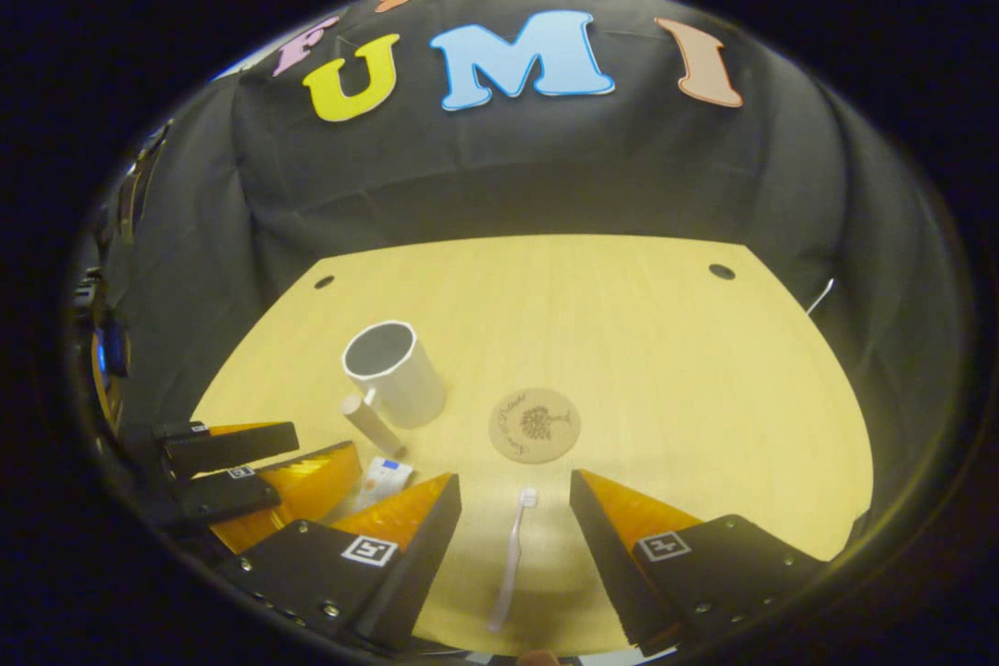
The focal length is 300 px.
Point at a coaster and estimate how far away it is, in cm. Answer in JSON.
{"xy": [534, 417], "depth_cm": 26.8}
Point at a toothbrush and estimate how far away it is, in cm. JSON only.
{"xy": [529, 491], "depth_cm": 21.6}
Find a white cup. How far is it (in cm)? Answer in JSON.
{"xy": [389, 371], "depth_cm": 21.2}
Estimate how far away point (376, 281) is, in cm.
52.1
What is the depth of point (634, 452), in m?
0.233
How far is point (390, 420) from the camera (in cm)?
26.3
